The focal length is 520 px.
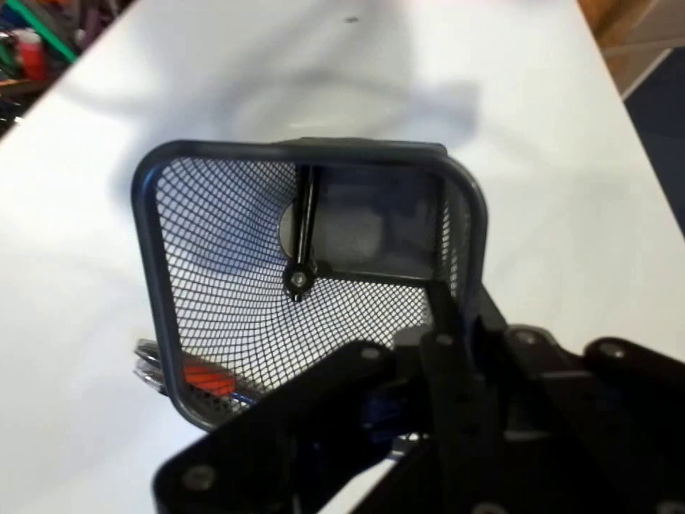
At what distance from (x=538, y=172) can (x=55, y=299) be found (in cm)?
27.3

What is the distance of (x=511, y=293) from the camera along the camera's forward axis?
0.344 m

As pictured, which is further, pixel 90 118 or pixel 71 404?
pixel 71 404

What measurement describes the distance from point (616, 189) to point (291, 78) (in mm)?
225

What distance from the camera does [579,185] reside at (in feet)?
1.074

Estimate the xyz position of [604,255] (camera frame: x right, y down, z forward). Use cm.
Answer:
(18.2, -0.1, 35.7)

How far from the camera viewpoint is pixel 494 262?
330 mm

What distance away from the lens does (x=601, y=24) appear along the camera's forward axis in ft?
4.020

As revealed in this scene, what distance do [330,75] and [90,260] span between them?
5.76 inches

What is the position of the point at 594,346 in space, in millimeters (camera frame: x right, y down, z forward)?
(59, 21, 121)

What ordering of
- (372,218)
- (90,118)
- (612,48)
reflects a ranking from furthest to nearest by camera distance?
(612,48)
(372,218)
(90,118)

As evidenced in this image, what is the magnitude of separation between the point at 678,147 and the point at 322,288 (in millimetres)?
1063

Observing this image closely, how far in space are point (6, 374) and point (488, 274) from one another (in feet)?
0.887

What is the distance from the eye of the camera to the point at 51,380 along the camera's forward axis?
26.8 centimetres

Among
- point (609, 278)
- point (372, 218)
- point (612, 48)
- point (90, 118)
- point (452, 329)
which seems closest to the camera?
point (452, 329)

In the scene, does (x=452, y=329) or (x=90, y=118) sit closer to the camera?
(x=452, y=329)

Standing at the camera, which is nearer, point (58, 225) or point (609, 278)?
point (58, 225)

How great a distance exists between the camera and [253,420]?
99 mm

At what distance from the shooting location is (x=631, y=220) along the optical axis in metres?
0.352

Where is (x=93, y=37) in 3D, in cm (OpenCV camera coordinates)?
(-23.9, -21.1, 51.2)

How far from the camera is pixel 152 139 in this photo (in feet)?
0.800

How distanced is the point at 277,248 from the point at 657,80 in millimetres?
1247

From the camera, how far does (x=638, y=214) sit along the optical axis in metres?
0.352
